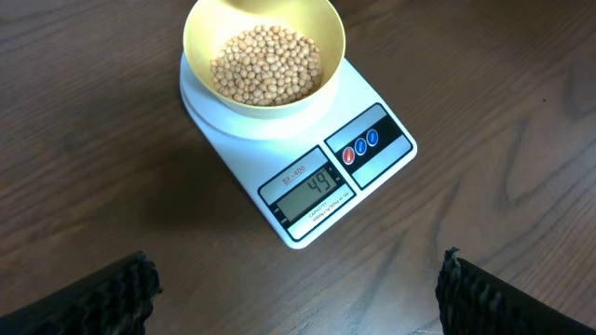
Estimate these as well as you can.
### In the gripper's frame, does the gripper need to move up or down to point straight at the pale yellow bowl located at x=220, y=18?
up

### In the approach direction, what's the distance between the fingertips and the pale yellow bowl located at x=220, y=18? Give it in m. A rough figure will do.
approx. 0.20 meters

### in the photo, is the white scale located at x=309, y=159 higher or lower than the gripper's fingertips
higher

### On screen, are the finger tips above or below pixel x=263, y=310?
above

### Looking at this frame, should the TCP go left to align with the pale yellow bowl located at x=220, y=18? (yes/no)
yes

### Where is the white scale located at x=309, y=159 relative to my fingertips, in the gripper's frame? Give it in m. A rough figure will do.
right 0.01 meters, down 0.04 meters and forward 0.17 meters

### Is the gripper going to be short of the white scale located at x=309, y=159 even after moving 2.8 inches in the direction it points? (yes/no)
yes

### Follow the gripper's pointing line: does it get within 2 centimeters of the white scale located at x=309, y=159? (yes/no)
no

